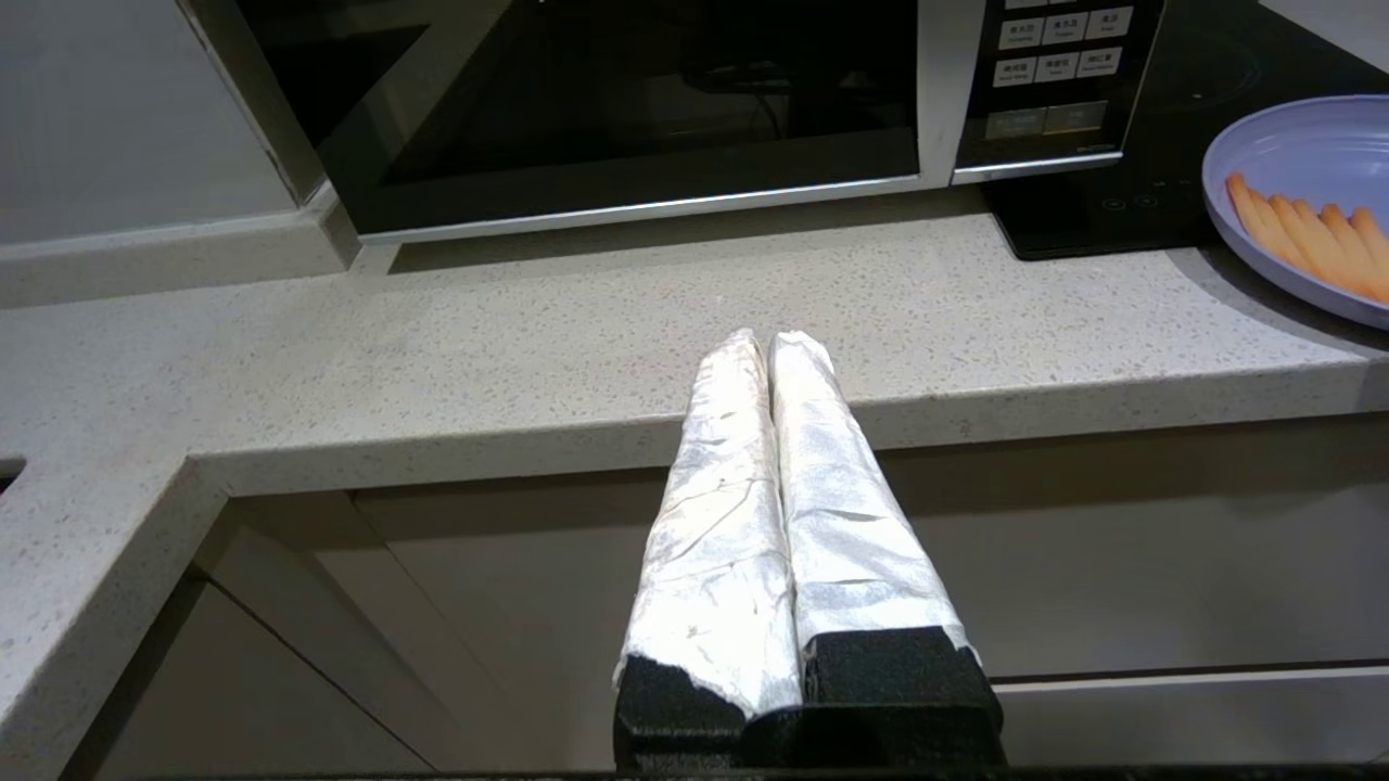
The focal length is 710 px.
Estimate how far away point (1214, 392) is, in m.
0.345
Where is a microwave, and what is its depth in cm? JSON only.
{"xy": [504, 115], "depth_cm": 41.6}
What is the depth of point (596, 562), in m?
0.483
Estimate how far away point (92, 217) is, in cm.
50.6
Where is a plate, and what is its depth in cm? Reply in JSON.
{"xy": [1309, 148], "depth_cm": 42.2}
